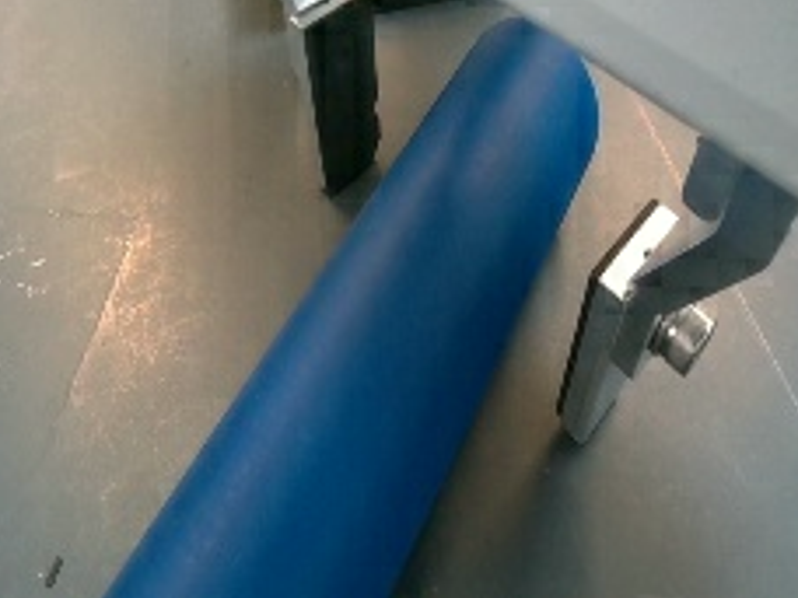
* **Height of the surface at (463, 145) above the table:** 4.1 cm
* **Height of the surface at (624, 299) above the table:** 3.3 cm
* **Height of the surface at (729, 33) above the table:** 8.4 cm
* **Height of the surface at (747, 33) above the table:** 8.4 cm
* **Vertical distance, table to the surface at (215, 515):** 3.8 cm
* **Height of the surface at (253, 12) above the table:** 0.0 cm
